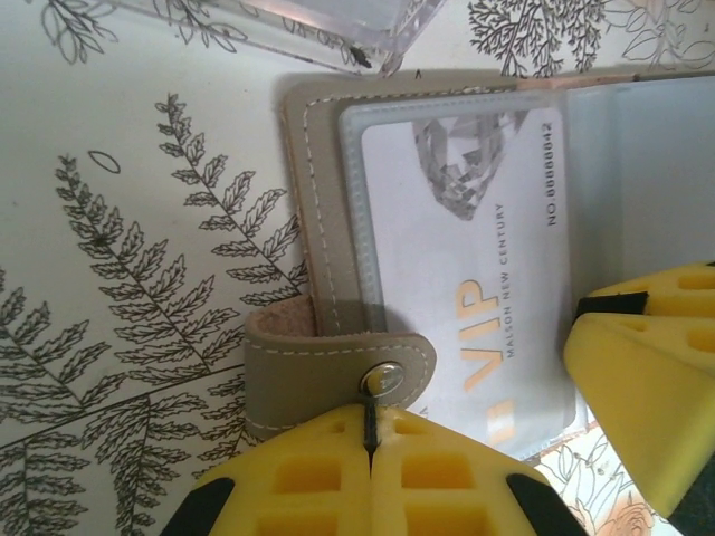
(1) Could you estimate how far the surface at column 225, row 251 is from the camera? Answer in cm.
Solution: The camera is 8.3 centimetres from the surface at column 225, row 251.
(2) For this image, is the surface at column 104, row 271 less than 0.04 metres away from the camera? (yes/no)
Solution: No
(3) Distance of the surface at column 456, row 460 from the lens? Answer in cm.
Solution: I'd estimate 6.9 centimetres.
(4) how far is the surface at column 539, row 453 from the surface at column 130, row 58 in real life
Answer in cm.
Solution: Somewhere around 13.9 centimetres.
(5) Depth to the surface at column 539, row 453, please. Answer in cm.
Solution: The camera is 12.7 centimetres from the surface at column 539, row 453.
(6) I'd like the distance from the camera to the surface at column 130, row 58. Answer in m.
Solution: Roughly 0.072 metres.
